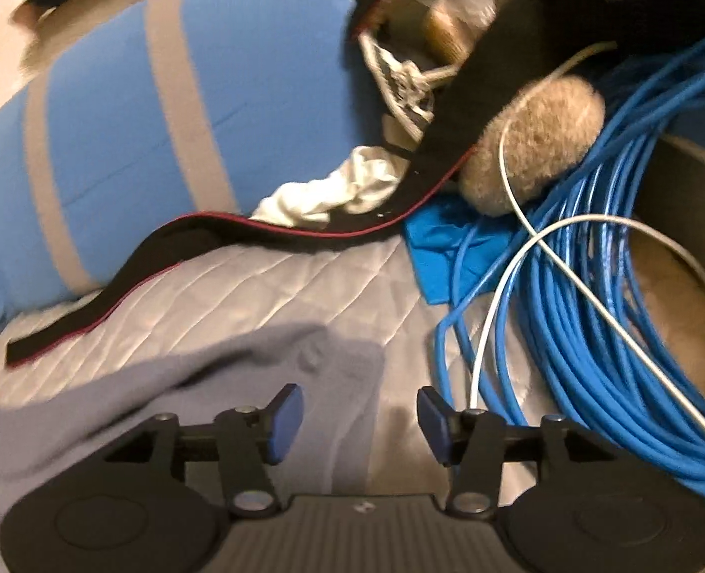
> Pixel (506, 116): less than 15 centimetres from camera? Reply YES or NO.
NO
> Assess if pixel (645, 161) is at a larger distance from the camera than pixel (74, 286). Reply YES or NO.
NO
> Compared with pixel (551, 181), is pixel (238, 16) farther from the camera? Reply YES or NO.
YES
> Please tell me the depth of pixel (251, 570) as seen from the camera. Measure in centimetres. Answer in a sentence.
The estimated depth of pixel (251, 570) from the camera is 4.0 centimetres.
